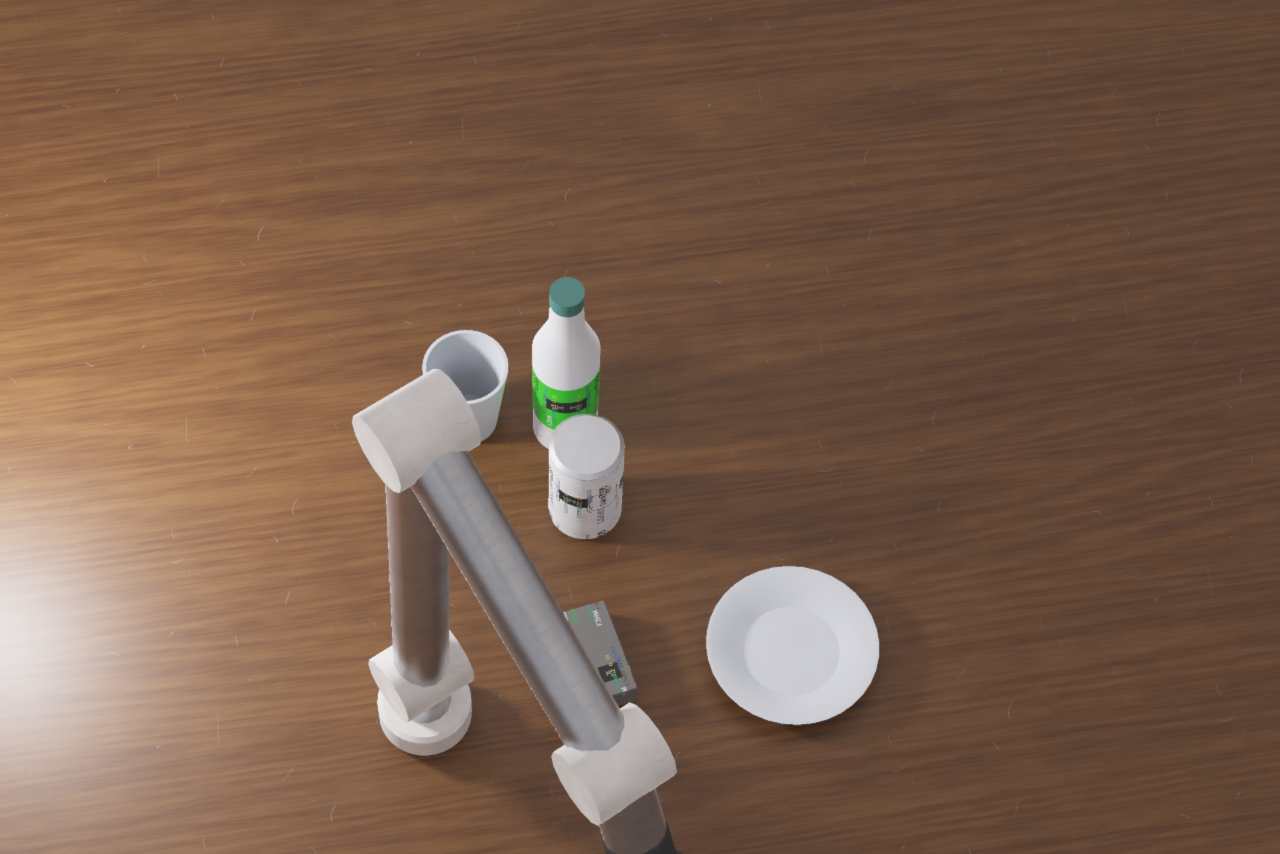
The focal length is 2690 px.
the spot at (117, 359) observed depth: 250 cm
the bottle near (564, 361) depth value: 234 cm
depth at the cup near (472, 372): 246 cm
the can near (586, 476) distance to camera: 232 cm
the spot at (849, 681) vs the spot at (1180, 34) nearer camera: The spot at (849, 681)
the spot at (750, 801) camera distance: 231 cm
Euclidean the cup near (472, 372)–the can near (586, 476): 20 cm
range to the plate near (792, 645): 238 cm
